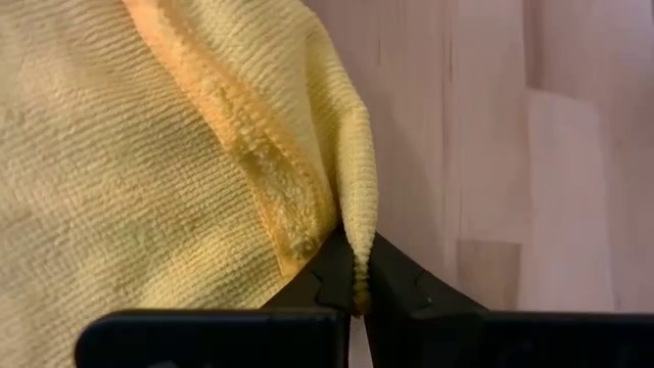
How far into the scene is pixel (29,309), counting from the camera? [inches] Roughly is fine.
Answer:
Close to 3 in.
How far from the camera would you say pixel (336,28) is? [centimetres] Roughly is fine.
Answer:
About 10 cm from the camera.
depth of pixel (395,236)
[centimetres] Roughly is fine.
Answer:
10 cm or so.
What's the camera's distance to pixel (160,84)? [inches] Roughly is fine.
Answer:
It's about 3 in away.
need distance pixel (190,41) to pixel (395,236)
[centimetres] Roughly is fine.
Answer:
Somewhere around 8 cm.
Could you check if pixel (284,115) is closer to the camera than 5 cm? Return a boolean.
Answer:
False
